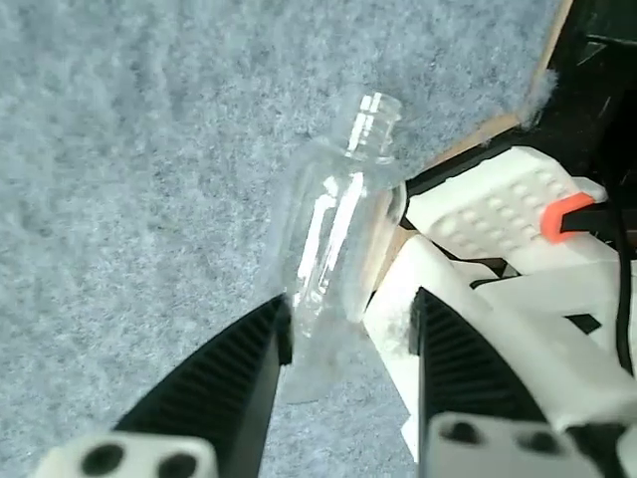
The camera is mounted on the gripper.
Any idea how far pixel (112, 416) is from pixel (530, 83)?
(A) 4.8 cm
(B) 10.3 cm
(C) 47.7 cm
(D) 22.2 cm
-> (D) 22.2 cm
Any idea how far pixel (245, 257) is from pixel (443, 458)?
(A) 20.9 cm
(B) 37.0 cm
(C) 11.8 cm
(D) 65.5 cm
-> (C) 11.8 cm
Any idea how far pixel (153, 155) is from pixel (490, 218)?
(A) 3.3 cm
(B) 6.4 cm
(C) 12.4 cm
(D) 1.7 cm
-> (C) 12.4 cm
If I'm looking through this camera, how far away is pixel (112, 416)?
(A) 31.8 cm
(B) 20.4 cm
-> (B) 20.4 cm
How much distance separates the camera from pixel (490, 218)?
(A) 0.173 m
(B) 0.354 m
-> (A) 0.173 m
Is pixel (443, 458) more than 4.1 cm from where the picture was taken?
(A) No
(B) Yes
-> (B) Yes
